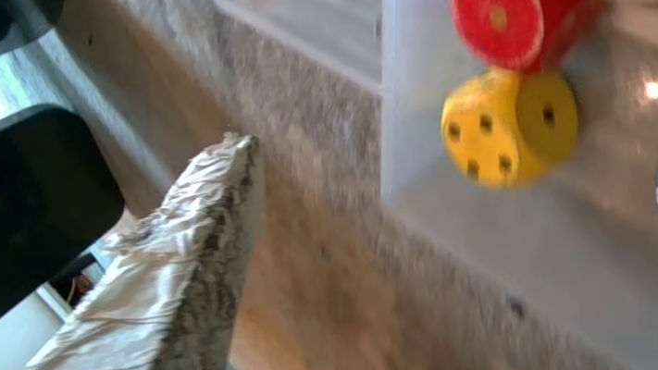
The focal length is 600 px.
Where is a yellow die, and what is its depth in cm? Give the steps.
Location: (507, 121)
Edge pixels: (441, 128), (577, 128)
Size in pixels = 577 - 441 = 136 px
True size: about 7.0 cm
Distance from the camera = focal length * true size / size in pixels = 600 * 7.0 / 136 = 30.9 cm
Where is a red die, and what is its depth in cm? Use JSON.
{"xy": [524, 4], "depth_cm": 25.1}
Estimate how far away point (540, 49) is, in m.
0.257
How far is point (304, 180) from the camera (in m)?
0.571
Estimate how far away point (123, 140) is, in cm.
89.7
